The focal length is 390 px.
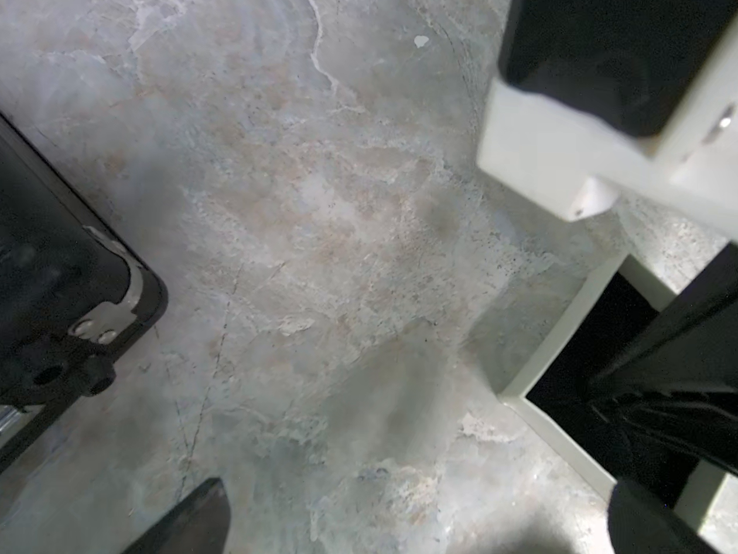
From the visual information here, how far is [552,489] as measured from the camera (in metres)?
0.16

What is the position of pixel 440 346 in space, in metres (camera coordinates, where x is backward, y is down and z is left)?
(-0.175, 0.029, -0.033)

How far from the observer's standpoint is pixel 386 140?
8.04 inches

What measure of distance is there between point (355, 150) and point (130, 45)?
13.7cm

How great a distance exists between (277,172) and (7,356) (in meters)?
0.12

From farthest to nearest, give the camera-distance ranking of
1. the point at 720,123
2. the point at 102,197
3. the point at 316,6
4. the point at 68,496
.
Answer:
the point at 316,6
the point at 102,197
the point at 68,496
the point at 720,123

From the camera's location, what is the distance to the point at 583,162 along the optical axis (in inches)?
2.46

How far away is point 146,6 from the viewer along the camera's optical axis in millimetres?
237

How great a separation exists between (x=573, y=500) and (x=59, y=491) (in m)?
0.21

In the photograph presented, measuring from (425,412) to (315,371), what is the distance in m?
0.05

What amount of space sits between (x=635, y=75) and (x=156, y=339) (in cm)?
19.5

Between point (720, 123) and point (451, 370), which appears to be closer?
point (720, 123)

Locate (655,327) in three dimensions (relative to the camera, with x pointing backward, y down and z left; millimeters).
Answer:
(-113, 15, -90)

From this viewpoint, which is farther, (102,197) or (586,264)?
(102,197)

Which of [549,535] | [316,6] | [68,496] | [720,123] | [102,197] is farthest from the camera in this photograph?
[316,6]

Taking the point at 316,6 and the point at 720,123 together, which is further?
the point at 316,6

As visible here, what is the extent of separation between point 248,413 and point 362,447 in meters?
0.05

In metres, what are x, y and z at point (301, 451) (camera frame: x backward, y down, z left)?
(-0.169, 0.067, 0.027)

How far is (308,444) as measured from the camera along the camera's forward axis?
17.0 centimetres

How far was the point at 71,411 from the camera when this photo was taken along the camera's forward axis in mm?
181

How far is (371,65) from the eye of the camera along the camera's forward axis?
0.22 meters

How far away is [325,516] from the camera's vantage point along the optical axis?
16.3 centimetres

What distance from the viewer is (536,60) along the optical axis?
59 millimetres
